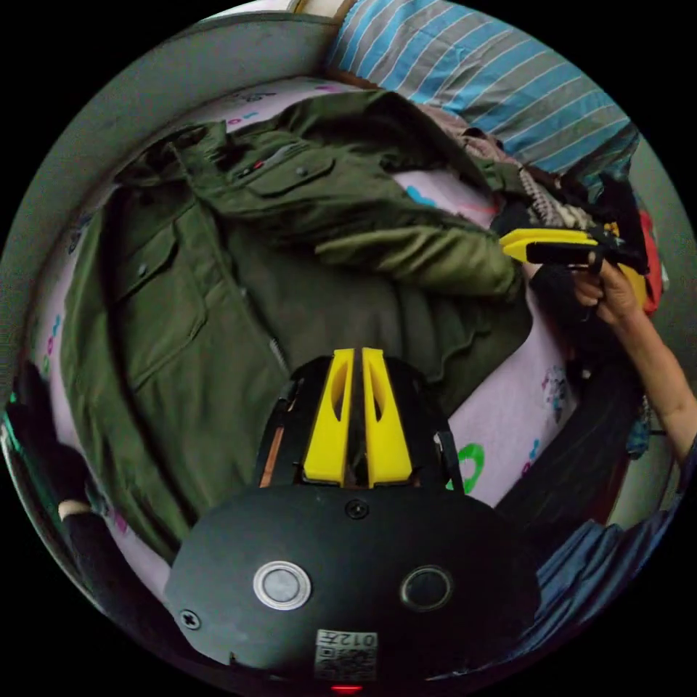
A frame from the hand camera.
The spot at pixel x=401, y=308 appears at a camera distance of 23.6 centimeters.
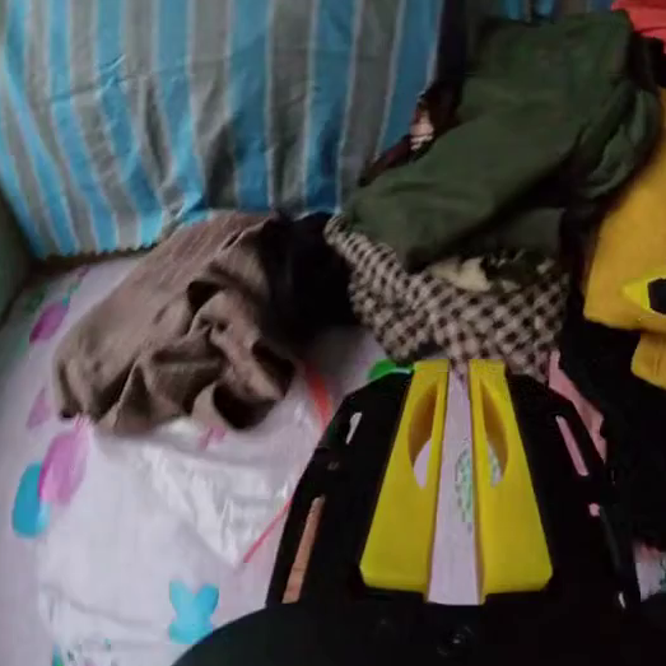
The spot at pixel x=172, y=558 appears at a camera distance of 33.9 centimeters.
